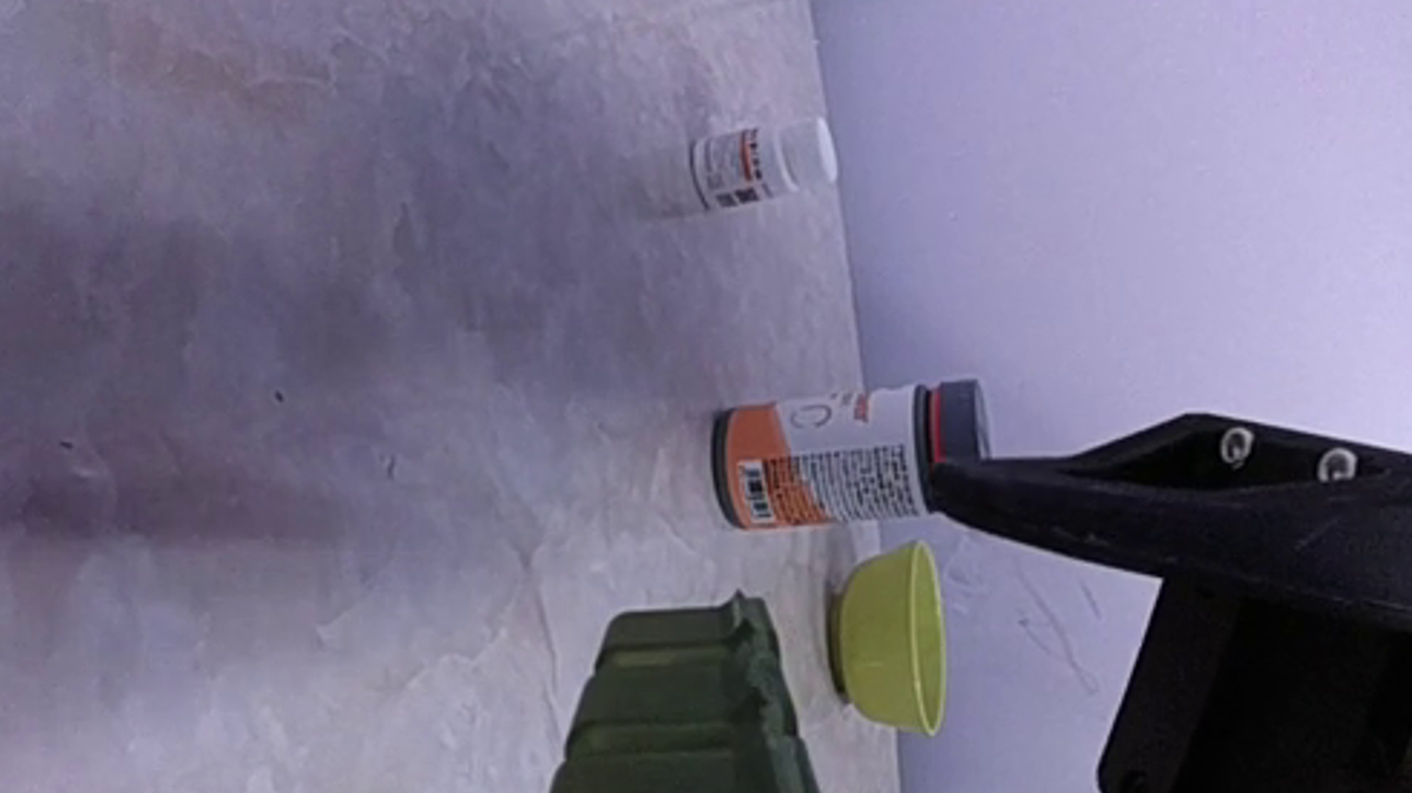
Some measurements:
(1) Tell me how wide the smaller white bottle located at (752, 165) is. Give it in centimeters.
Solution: That'd be about 3.0 cm.
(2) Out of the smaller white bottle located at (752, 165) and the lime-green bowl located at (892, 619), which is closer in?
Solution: The smaller white bottle, it seems.
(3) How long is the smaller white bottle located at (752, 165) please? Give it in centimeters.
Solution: That's around 6.3 cm.
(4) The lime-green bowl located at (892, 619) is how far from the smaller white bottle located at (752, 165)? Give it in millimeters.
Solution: About 252 mm apart.
